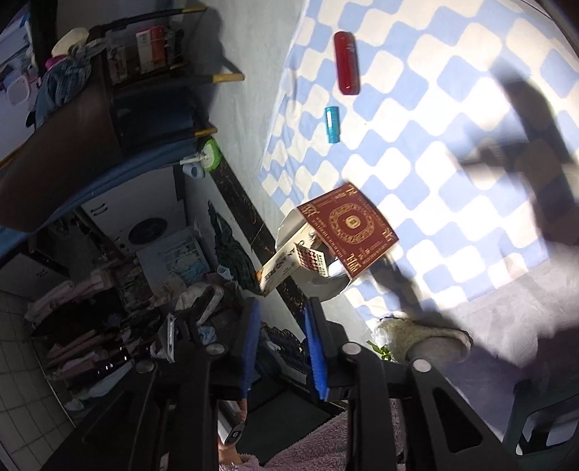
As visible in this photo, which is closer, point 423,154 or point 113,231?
point 423,154

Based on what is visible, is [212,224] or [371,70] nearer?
[371,70]

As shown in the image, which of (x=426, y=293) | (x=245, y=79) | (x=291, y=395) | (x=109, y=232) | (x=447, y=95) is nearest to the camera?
(x=447, y=95)

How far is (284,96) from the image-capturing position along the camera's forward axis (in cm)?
49.5

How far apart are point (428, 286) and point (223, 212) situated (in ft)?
3.551

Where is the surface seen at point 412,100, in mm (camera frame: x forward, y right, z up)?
(280, 187, 206)

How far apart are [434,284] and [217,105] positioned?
0.907m

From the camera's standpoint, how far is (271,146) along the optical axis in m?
0.630

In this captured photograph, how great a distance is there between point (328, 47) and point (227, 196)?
2.781ft

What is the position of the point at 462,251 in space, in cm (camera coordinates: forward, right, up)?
(31.2, 28.6, -2.3)

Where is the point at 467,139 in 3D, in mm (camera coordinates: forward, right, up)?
(238, 248, 137)

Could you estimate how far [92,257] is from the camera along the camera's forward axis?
1.612m

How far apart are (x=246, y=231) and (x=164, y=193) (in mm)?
1161

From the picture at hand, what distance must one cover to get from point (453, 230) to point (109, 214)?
2.157 m

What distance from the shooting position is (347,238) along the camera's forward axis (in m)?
0.382

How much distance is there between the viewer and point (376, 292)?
1.737 ft

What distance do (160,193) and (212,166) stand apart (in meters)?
1.001

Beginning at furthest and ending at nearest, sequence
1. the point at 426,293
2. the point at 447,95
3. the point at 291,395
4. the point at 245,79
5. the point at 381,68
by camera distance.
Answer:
1. the point at 291,395
2. the point at 245,79
3. the point at 426,293
4. the point at 381,68
5. the point at 447,95

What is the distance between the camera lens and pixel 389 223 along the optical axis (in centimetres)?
42.6

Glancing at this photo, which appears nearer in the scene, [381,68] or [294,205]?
[381,68]

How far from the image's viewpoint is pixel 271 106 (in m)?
0.549

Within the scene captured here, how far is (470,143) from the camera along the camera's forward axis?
0.236 meters

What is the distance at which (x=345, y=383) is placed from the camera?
6.4cm
